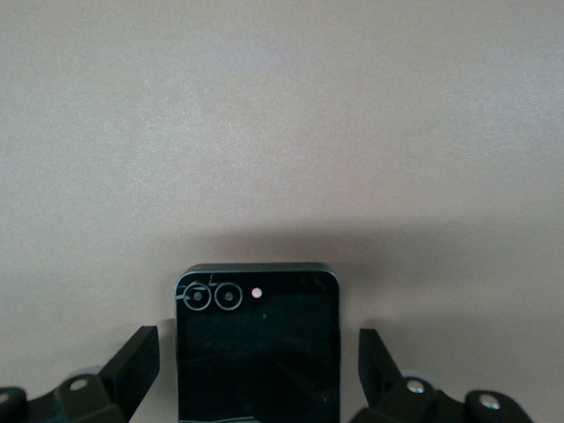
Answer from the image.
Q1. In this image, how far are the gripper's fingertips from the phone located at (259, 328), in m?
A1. 0.017

